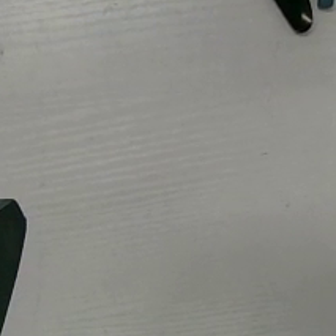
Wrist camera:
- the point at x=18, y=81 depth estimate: 28.4 centimetres
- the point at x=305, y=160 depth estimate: 27.9 centimetres
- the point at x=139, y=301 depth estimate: 29.2 centimetres
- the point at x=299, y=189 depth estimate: 28.0 centimetres
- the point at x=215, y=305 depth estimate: 29.0 centimetres
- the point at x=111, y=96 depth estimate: 28.1 centimetres
